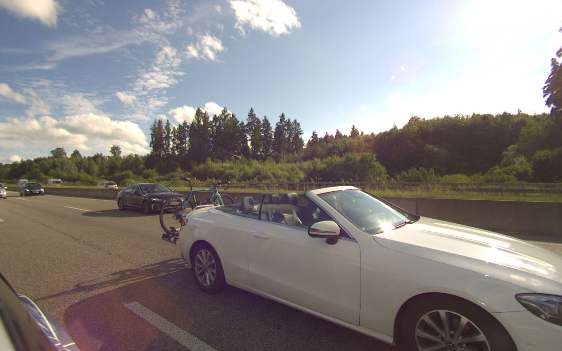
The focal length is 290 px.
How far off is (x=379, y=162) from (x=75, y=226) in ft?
111

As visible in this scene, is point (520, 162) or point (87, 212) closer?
point (87, 212)

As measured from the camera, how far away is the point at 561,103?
2444 inches

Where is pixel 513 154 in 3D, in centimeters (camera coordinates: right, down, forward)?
(5629, -467, 6931)

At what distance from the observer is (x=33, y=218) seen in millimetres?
12834

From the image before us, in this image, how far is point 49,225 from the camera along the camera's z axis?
10435 mm

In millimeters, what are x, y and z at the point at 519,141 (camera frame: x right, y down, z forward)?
(58006, -7792, 69792)

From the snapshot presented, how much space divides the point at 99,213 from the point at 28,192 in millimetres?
28714

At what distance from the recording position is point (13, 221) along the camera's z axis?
11821mm

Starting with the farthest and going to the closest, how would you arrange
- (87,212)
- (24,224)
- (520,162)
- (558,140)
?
1. (558,140)
2. (520,162)
3. (87,212)
4. (24,224)

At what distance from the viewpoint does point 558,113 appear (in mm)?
68791

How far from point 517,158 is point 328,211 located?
70.4m

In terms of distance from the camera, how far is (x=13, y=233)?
888cm

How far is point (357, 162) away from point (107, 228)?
104ft

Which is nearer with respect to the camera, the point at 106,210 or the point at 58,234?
the point at 58,234

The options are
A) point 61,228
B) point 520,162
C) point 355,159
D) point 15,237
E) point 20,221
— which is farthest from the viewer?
point 520,162

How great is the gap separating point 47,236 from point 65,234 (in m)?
0.49

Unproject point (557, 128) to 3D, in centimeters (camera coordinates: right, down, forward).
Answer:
(5907, -945, 6139)

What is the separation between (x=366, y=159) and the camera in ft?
118

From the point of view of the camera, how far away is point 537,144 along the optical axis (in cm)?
6534

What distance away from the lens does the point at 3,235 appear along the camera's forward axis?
8504mm

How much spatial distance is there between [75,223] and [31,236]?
2.93 metres

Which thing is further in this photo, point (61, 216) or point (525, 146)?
point (525, 146)
